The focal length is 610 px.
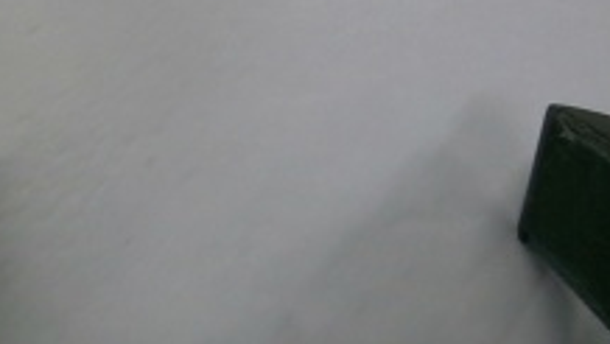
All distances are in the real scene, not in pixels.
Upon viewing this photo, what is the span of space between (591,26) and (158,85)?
0.083m

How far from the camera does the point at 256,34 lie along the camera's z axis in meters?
0.113

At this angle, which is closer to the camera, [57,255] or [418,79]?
[57,255]

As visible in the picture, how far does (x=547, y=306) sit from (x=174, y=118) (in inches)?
2.64

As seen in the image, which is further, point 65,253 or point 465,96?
point 465,96

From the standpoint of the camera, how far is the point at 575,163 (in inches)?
3.30

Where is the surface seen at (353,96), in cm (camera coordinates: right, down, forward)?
(0.8, -1.4, 11.1)

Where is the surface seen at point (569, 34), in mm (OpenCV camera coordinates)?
(49, -26, 123)

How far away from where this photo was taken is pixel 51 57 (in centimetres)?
10.5

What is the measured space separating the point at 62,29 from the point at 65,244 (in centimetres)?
4.1

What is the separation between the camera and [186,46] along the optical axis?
0.110m

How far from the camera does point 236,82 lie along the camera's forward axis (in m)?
0.108

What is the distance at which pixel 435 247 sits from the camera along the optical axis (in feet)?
0.340

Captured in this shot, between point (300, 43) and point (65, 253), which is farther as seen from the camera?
point (300, 43)

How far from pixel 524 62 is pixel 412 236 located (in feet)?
0.136

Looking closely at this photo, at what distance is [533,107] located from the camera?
116mm

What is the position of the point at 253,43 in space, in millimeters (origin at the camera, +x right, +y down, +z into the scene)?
(-10, -24, 112)

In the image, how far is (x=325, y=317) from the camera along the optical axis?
3.80 inches

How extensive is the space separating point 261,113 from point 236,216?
20 millimetres

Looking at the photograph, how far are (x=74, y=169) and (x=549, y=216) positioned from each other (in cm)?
7.2

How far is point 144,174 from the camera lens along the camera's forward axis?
100mm
